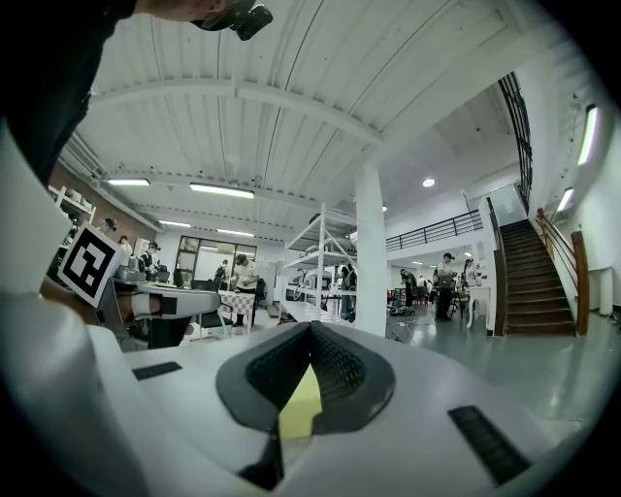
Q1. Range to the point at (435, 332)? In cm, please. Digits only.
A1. 187.5

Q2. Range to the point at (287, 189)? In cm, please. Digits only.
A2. 275.9

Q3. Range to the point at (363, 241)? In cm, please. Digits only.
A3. 152.6

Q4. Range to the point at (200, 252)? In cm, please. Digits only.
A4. 423.4

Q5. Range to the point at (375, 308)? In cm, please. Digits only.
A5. 131.3

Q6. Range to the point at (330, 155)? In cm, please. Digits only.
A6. 188.4

